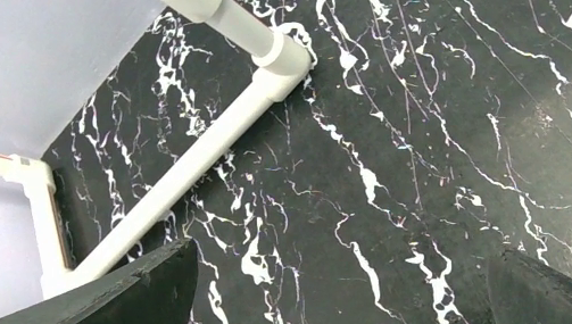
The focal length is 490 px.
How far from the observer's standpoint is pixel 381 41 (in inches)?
15.59

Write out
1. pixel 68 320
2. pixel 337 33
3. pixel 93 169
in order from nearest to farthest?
pixel 68 320
pixel 337 33
pixel 93 169

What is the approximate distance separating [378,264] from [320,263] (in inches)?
2.01

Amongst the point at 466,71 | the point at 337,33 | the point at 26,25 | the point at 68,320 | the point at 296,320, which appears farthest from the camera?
the point at 26,25

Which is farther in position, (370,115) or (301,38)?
(301,38)

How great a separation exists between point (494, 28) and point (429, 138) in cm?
8.9

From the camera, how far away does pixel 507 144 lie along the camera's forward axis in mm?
308

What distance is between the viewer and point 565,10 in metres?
0.306

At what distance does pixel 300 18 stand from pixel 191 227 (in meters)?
0.222

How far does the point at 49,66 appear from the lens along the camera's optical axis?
0.625m

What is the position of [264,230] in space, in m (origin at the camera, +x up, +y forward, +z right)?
(-0.059, 0.424, -0.017)

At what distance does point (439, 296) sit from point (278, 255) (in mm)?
145

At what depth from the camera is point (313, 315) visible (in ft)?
1.215

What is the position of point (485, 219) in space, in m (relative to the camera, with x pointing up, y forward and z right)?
(-0.037, 0.305, 0.129)

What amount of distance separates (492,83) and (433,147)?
5.9cm

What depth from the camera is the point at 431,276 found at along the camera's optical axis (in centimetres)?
31.8

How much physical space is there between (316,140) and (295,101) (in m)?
0.047

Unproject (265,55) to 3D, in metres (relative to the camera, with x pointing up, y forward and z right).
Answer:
(0.084, 0.399, -0.015)

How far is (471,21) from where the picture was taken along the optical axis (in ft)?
1.145

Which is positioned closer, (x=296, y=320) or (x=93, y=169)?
(x=296, y=320)

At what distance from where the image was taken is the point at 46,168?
26.23 inches

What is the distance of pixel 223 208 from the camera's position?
463 millimetres

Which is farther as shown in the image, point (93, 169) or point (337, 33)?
point (93, 169)
